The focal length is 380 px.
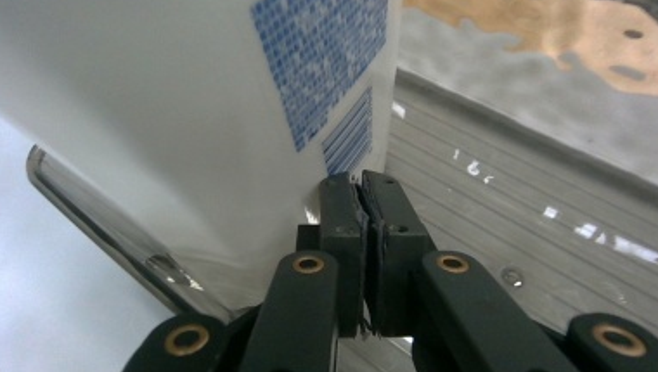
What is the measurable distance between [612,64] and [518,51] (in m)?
0.03

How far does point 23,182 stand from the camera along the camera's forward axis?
18.8cm

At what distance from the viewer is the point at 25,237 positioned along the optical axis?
174 millimetres

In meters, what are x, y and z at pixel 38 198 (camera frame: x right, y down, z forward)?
(-0.144, 0.006, 0.183)

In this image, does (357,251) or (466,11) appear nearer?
(357,251)

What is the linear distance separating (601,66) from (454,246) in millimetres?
87

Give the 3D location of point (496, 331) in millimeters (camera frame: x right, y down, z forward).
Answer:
(24, 21, 55)

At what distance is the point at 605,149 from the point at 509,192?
0.05 metres

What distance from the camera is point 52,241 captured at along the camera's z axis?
0.17 metres

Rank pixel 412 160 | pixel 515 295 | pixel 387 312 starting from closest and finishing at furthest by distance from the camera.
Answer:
pixel 387 312 < pixel 515 295 < pixel 412 160

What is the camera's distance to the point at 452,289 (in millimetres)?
64

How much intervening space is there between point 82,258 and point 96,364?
0.05 meters

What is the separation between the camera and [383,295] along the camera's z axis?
7.9 centimetres

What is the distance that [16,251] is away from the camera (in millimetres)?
170

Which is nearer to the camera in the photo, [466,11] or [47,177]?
[47,177]

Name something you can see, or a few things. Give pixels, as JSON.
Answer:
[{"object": "blue-capped spray bottle", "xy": [217, 85]}]

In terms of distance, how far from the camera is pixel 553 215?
0.16 meters

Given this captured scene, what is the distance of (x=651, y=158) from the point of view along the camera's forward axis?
0.16 m
